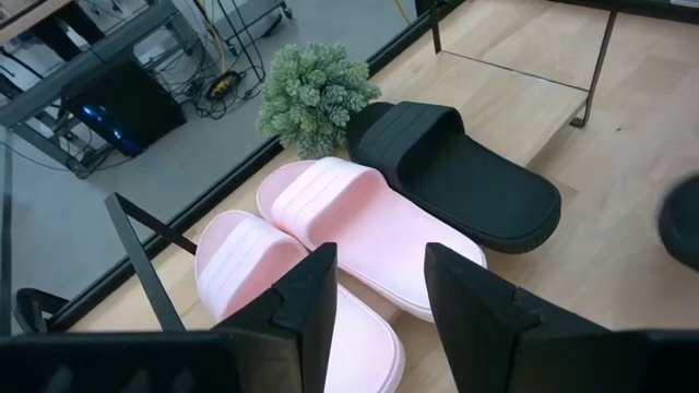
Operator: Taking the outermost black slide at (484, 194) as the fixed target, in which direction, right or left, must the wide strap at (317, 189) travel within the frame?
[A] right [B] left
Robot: [A] right
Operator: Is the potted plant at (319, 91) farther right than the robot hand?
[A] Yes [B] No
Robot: [B] No
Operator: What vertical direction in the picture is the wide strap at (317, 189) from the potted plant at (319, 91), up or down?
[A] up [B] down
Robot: [B] down
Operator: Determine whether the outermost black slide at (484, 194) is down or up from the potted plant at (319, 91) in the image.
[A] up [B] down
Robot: [B] down
